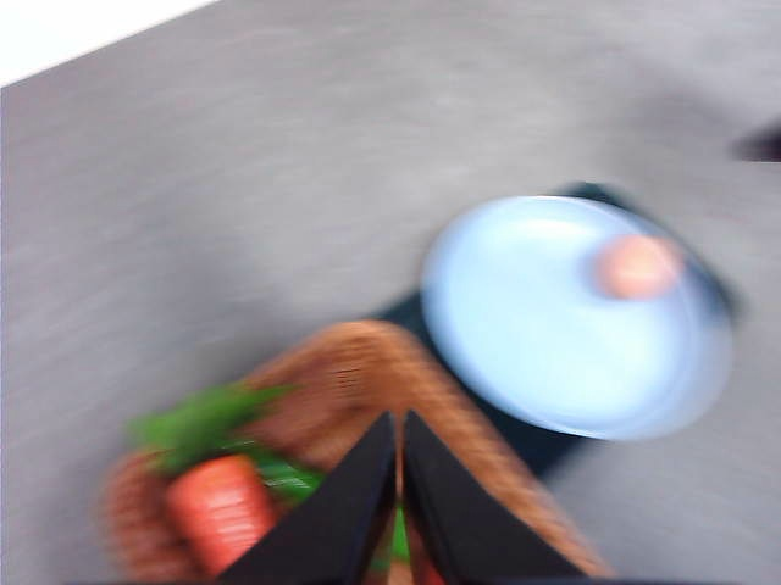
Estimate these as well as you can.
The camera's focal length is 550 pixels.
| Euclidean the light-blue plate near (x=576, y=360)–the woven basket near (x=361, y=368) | 16.7 cm |
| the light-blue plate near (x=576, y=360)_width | 24.6 cm |
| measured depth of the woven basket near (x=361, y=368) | 37.5 cm |
